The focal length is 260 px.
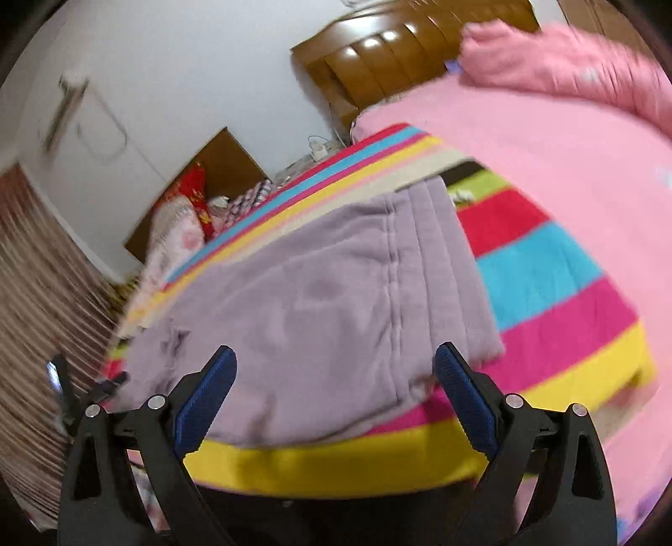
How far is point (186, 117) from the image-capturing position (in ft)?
4.133

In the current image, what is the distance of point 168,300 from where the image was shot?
1.911 ft

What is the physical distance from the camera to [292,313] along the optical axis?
0.775 feet

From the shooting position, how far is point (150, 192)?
1561 millimetres

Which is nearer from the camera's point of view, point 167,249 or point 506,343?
point 506,343

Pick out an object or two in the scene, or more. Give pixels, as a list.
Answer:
- ribbed waistband [444, 260]

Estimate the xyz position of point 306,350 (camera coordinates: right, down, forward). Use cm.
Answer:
(-2.6, 5.8, 20.3)

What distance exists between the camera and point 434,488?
0.100 meters

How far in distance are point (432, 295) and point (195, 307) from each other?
365 millimetres

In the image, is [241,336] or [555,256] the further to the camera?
[241,336]

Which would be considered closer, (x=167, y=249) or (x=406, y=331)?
(x=406, y=331)

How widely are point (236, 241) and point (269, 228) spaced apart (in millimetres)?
119

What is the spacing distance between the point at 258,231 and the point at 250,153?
4.411 feet

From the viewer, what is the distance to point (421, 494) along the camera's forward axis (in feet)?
0.334

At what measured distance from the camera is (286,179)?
141.3 cm

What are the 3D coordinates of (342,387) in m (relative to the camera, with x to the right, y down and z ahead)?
(0.003, 0.073, 0.165)

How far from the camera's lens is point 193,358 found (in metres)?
0.288

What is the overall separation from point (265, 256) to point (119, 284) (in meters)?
2.522
